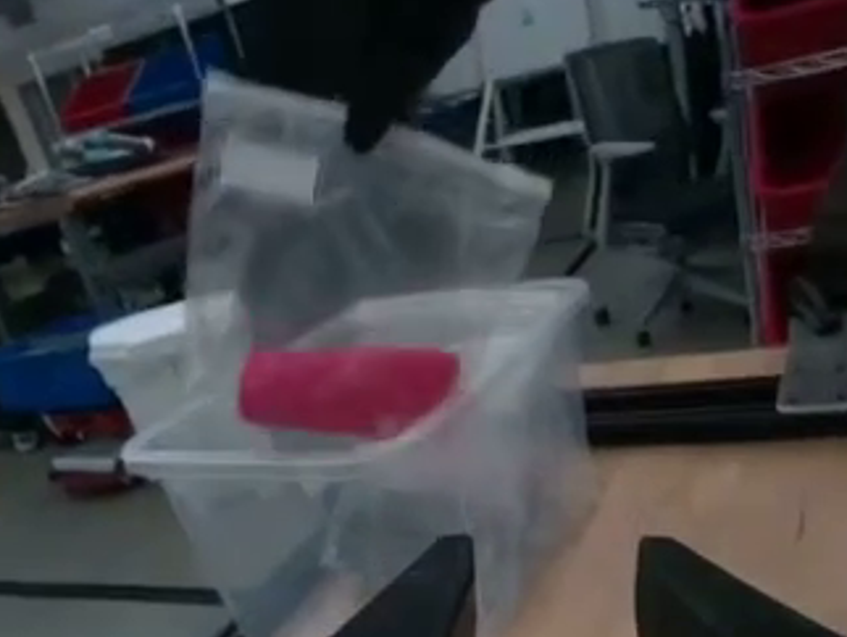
[request] Range to the bandage at [343, 385] in centimeters? No need to be exact.
[reply] 43
[request] How far do the fingertips need to slide left or right to match up with the bandage at [343, 385] in centimeters? No need to be exact.
[reply] left: 8
